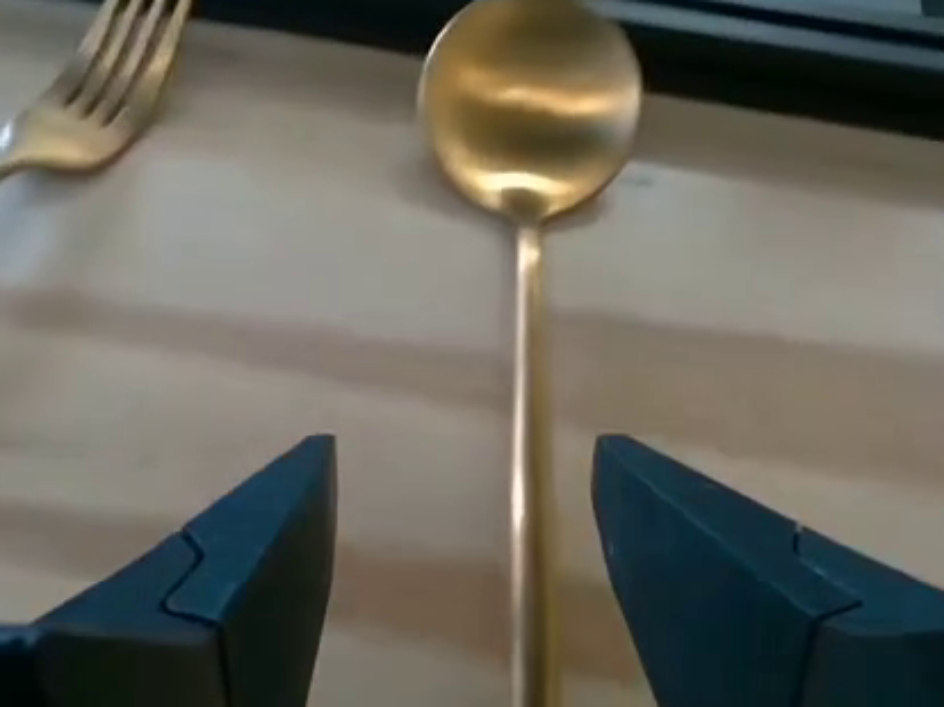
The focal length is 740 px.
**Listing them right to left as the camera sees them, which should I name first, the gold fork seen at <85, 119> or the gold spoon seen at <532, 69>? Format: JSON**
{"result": "the gold spoon"}

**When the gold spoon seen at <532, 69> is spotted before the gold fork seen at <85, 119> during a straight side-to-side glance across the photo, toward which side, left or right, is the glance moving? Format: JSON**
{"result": "left"}

